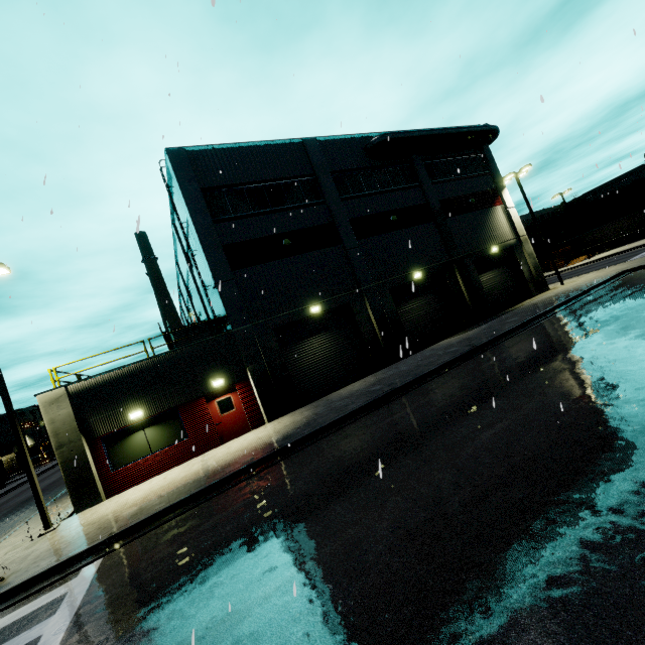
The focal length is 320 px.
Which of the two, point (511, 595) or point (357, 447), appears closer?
point (511, 595)

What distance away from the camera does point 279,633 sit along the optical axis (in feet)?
12.8

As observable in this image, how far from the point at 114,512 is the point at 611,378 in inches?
581

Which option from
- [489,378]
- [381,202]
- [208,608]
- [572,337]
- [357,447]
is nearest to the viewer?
[208,608]

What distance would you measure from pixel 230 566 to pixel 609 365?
9.54 m

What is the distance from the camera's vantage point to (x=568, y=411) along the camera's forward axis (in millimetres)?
6480

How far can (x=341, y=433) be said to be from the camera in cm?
1070

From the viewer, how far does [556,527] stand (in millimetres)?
3889

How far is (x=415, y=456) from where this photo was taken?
7.11m

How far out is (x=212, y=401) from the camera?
1538cm

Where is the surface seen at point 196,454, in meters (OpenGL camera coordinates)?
(-5.72, -5.95, -14.59)

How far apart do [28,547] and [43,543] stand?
74cm

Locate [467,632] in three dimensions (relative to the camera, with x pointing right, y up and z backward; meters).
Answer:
(1.39, -2.98, -3.11)

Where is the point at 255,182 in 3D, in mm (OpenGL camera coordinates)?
(-3819, 7953, -18375)

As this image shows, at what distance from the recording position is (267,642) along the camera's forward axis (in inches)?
151

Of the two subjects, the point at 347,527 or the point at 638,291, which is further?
the point at 638,291

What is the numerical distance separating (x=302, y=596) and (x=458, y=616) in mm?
2079

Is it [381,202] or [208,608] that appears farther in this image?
[381,202]

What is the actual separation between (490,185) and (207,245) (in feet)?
75.9

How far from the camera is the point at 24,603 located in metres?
7.30

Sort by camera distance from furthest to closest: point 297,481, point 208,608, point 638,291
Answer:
point 638,291
point 297,481
point 208,608

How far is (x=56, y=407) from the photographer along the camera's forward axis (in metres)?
12.9

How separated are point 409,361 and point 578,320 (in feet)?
25.4
